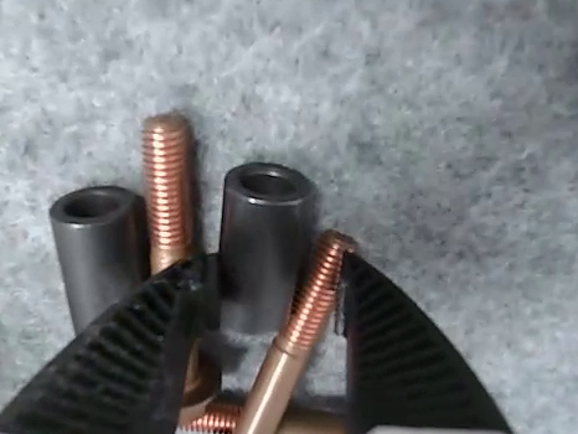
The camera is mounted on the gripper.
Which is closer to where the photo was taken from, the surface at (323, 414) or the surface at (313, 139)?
The surface at (313, 139)
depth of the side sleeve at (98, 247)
11.1 centimeters
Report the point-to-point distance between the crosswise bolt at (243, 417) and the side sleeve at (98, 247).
5.7 centimeters
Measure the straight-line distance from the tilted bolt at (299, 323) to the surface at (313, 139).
4.2 centimeters
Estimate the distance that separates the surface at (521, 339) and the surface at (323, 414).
5.3 centimeters
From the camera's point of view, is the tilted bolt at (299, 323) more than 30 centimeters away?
No
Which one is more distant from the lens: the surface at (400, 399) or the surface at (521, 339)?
The surface at (521, 339)
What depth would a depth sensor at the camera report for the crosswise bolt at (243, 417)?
13.8 centimeters
